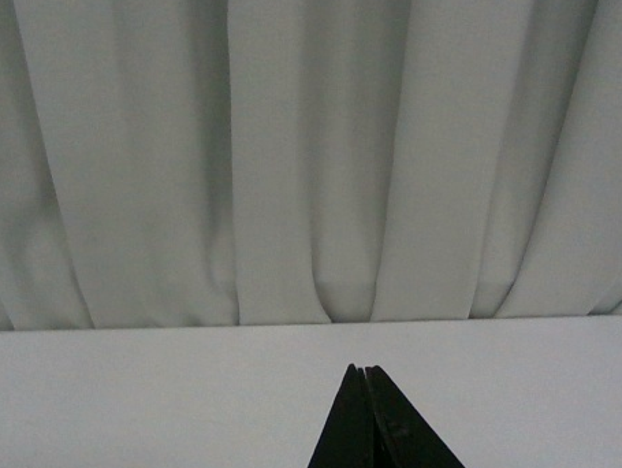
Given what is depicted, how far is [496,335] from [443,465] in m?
0.489

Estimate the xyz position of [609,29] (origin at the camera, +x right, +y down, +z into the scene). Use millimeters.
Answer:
(200, -137, 373)

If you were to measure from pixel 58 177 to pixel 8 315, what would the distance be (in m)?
0.182

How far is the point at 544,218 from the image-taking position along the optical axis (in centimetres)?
46.3

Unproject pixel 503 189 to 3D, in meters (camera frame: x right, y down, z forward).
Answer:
(0.159, -0.037, 0.455)

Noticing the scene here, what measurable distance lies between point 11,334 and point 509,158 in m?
0.486

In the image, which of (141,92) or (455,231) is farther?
(455,231)

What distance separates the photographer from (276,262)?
0.476m

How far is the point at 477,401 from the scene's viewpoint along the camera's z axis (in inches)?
17.74

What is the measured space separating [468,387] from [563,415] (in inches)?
3.02

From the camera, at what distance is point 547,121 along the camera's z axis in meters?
0.431

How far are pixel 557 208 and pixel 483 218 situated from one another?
0.204 feet

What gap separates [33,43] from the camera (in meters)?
0.360

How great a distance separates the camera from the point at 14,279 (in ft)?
1.593

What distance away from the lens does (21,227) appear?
1.507ft

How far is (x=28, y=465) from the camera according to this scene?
1.279ft

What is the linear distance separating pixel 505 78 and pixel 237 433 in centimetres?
32.7

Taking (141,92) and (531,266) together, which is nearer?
(141,92)

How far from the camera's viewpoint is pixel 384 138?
43.2 centimetres

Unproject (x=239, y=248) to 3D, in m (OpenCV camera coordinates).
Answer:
(-0.061, 0.012, 0.464)
